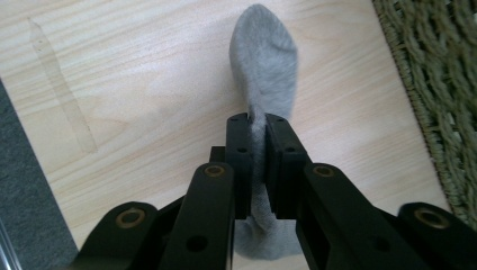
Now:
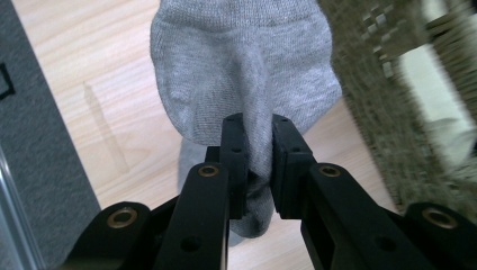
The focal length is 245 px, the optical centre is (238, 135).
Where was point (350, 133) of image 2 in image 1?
[400, 111]
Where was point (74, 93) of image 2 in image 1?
[14, 34]
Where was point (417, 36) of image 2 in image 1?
out of view
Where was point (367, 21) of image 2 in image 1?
out of view
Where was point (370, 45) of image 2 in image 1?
out of view
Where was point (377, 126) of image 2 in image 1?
[450, 101]
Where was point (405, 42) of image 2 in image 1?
out of view
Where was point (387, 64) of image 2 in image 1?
out of view
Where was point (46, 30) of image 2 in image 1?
out of view
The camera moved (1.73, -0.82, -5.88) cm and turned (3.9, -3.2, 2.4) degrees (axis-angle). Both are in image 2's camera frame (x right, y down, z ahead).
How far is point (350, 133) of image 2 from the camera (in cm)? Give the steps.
In image 1: (400, 111)
Lens distortion: small
With the camera's turn undone = (400, 111) rotated by (-3.9, 3.2, -2.4) degrees = (419, 120)
Disparity in x = 419 - 350 = 69 px
Pixels from centre = 419 - 238 = 181 px
Depth = (focal length × move right - pixels from centre × move ahead) / disparity = (245 × 1.73 - 181 × (-5.88)) / 69 = (423.85 - (-1064.28)) / 69 = 1488.13 / 69 = 21.6 cm
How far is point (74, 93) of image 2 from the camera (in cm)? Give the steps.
In image 1: (14, 34)
Lens distortion: small
With the camera's turn undone = (14, 34) rotated by (-3.9, 3.2, -2.4) degrees = (39, 66)
Disparity in x = 39 - 74 = -35 px
Pixels from centre = 39 - 238 = -199 px
Depth = (focal length × move right - pixels from centre × move ahead) / disparity = (245 × 1.73 - (-199) × (-5.88)) / (-35) = (423.85 - 1170.12) / (-35) = -746.27 / (-35) = 21.3 cm
